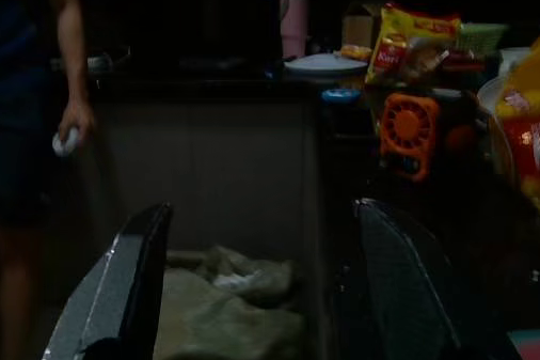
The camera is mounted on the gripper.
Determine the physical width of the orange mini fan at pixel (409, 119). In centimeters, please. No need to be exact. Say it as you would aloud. six centimetres
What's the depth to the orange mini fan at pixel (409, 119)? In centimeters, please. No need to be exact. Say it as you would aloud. forty-three centimetres
